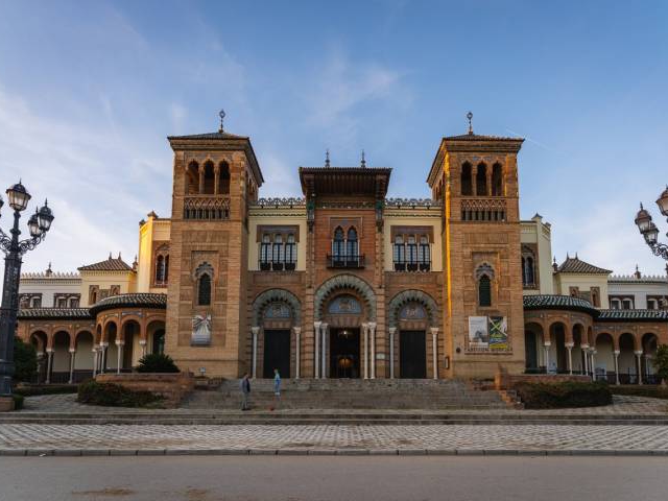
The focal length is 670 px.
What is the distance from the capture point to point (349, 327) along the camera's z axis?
34148 mm

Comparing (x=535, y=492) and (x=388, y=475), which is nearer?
(x=535, y=492)

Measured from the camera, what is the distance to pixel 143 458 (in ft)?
37.7

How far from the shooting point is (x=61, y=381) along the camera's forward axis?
3918 cm

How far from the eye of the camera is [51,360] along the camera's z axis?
39.3 meters

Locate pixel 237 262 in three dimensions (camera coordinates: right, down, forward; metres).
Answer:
(-4.72, 0.59, 32.63)

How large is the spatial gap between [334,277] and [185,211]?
8.22m

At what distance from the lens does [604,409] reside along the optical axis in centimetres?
2255

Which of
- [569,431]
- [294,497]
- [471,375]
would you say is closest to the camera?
[294,497]

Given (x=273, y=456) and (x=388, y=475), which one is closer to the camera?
(x=388, y=475)

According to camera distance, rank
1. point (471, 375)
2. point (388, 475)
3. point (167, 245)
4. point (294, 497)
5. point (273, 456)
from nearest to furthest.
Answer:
point (294, 497) < point (388, 475) < point (273, 456) < point (471, 375) < point (167, 245)

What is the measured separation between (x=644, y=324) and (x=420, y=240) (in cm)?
1398

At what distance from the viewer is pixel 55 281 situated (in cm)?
4855

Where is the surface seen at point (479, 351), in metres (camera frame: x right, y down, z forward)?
(6.90, 4.77, 31.40)

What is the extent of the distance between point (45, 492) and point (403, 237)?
28.3 metres

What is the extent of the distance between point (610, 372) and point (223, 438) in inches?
1195

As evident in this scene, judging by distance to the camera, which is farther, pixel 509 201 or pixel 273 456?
pixel 509 201

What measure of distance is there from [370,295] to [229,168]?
9.77m

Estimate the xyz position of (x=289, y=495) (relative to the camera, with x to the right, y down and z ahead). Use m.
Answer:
(-0.51, 2.84, 7.73)

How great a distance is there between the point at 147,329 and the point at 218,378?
6820 millimetres

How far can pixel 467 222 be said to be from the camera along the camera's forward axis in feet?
109

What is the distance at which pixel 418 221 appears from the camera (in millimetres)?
35291

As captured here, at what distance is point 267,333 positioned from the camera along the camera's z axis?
1348 inches
